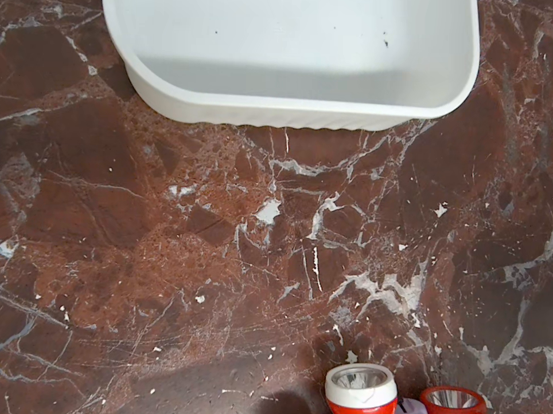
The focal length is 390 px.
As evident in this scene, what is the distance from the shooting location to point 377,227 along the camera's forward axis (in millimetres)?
321

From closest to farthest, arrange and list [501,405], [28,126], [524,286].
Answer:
1. [28,126]
2. [501,405]
3. [524,286]

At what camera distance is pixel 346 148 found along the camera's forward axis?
0.320 m

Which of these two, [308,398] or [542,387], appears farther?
[542,387]

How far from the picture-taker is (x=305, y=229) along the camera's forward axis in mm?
297

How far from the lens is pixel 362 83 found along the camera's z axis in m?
0.332

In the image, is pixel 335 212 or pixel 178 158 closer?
pixel 178 158

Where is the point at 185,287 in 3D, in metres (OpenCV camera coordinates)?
(-0.063, 0.052, 0.257)

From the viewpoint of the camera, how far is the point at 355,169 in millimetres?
320

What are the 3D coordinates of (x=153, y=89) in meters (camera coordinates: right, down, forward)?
(-0.065, -0.057, 0.204)

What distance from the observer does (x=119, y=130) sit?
0.256 meters

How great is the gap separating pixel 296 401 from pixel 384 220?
15.1cm

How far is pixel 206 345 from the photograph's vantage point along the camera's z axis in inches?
10.12

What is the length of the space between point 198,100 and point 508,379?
34.8 centimetres

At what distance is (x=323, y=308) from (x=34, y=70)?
250 mm

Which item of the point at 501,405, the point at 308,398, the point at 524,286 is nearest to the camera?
the point at 308,398

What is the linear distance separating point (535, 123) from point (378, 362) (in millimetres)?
270

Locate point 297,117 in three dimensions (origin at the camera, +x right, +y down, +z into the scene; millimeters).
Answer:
(12, -53, 259)

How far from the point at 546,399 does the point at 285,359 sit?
0.869 feet

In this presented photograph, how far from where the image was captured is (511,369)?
0.354 meters

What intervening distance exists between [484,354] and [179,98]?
323 mm

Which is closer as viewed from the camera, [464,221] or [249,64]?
[249,64]

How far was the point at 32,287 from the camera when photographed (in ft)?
0.730
